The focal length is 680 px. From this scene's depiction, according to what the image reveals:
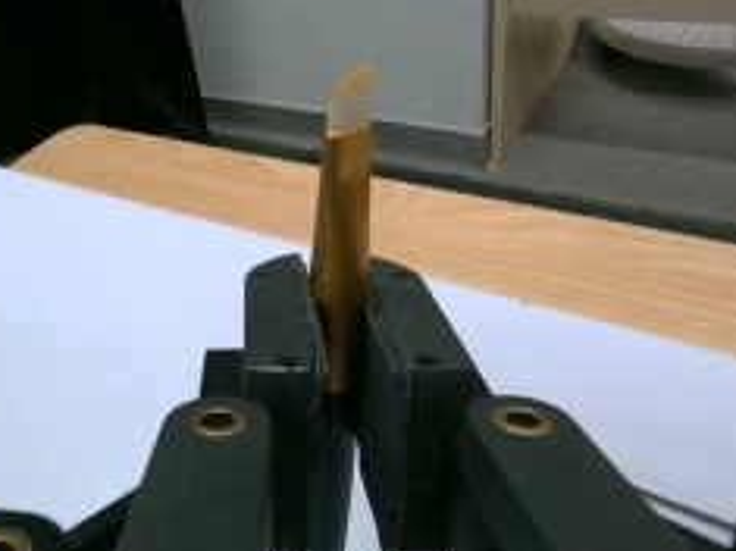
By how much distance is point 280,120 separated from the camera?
162.0 centimetres

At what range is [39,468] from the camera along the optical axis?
256mm

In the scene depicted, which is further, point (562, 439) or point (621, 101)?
point (621, 101)

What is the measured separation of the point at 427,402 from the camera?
0.08m

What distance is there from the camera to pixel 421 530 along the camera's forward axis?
83 mm

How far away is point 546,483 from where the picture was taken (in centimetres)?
6.3

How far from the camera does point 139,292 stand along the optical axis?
0.33 metres

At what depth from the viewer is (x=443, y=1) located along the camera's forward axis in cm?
130.6

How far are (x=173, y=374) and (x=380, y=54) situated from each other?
1.24m

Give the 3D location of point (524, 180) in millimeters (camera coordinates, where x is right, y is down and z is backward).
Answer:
(312, -195, -1448)

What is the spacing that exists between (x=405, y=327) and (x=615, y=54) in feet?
6.35

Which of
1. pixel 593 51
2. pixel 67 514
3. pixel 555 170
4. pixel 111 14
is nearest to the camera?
pixel 67 514

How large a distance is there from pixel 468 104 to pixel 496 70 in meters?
0.09

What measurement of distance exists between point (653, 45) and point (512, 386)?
5.182 feet

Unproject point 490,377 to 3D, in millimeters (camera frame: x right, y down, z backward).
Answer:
(46, 40, -276)

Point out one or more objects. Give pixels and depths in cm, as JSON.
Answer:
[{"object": "flat brush", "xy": [342, 192], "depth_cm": 9.3}]

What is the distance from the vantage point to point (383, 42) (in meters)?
1.40

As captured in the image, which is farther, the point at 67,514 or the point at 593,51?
the point at 593,51
